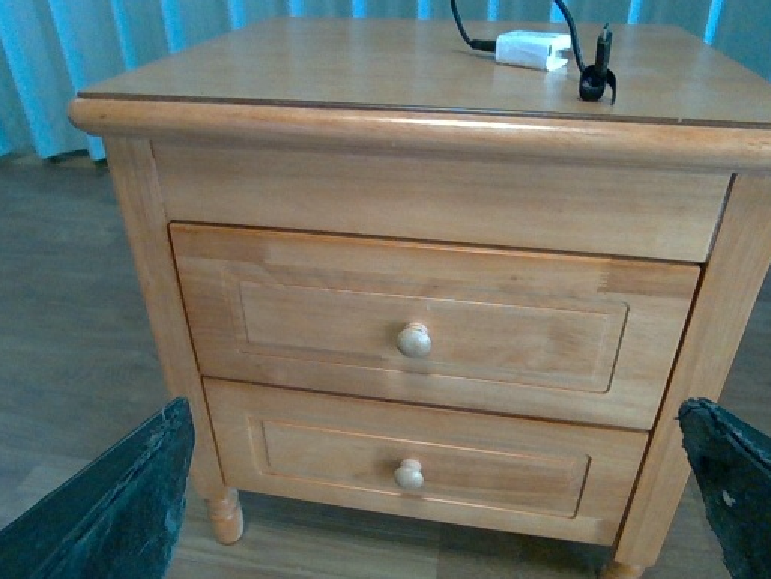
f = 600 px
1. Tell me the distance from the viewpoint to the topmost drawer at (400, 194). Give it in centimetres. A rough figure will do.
about 40 centimetres
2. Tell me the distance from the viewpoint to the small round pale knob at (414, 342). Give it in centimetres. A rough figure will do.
about 43 centimetres
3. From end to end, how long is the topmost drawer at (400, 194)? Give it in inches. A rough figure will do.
about 15 inches
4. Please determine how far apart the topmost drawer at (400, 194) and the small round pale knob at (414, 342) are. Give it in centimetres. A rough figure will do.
about 11 centimetres
